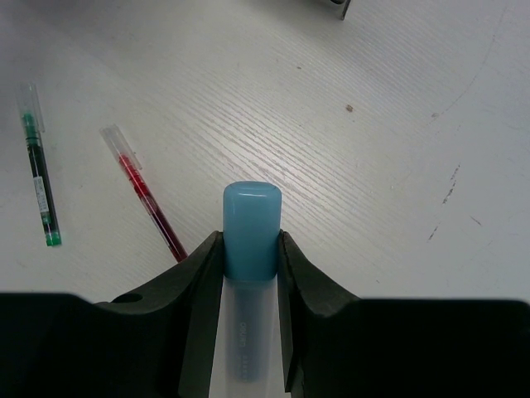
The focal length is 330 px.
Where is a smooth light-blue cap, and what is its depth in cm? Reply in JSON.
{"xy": [251, 202], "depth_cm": 12.9}
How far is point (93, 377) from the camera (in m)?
0.04
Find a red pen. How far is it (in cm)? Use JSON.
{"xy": [117, 143], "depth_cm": 27.6}
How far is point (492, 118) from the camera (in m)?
0.28
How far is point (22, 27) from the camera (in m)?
0.28
